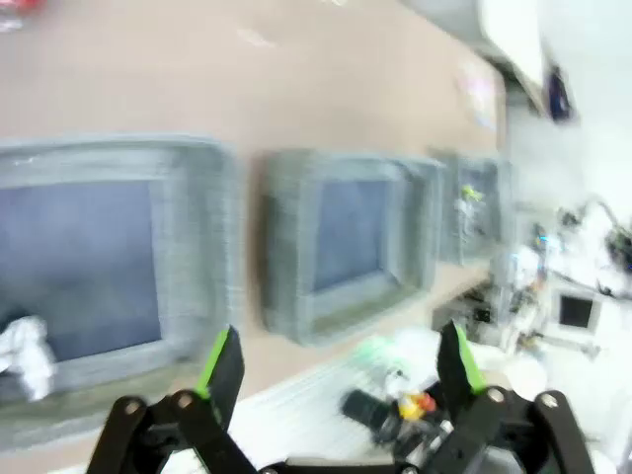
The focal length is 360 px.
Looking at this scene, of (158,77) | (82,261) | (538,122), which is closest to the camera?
(82,261)

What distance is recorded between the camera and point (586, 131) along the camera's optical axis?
2.307 m

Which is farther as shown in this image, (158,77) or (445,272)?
(445,272)

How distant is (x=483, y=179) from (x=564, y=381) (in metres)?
3.007

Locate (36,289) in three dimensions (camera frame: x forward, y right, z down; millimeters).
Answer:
(241, -249, 42)

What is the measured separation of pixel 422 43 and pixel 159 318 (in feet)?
2.014

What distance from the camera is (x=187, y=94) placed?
12.63 inches

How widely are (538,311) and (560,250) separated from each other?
2.598ft

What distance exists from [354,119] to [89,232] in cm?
37.1

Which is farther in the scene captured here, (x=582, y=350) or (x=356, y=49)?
(x=582, y=350)

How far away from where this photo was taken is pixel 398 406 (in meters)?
0.958

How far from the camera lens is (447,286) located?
0.781 m

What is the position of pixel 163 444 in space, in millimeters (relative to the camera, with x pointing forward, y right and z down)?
(87, -46, 60)

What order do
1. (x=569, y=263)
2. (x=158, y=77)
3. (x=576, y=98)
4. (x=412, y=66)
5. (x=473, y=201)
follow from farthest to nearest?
(x=576, y=98)
(x=569, y=263)
(x=473, y=201)
(x=412, y=66)
(x=158, y=77)

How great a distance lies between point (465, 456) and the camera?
0.231 ft

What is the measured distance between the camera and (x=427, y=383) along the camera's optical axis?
2.860 feet

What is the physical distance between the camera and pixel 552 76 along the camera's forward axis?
71.44 inches

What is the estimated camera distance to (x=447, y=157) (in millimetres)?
611

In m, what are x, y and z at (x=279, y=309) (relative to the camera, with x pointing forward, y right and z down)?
(0.397, -0.045, 0.077)

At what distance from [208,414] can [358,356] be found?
0.780m

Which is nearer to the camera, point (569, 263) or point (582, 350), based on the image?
point (569, 263)

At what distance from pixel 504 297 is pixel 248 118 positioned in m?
1.702

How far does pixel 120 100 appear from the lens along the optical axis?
277 millimetres
